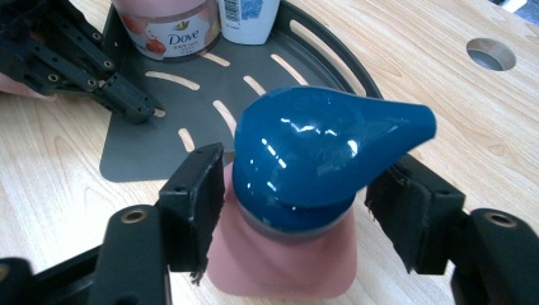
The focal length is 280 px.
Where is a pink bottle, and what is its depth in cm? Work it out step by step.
Pixel: (173, 28)
Edges: (127, 29), (219, 29)
Apparent size = 219 - 127 = 92 px
Actual size ~ 8.2 cm
Distance from the camera = focal length * actual size / apparent size = 280 * 8.2 / 92 = 25.0 cm
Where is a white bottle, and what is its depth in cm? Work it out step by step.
Pixel: (248, 15)
Edges: (221, 22), (272, 22)
Apparent size = 272 - 221 = 51 px
Actual size ~ 4.9 cm
Distance from the camera = focal length * actual size / apparent size = 280 * 4.9 / 51 = 26.9 cm
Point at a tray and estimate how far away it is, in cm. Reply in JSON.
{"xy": [238, 71], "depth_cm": 26.9}
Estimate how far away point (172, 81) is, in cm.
26.0
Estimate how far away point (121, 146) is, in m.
0.226
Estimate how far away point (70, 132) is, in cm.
23.2
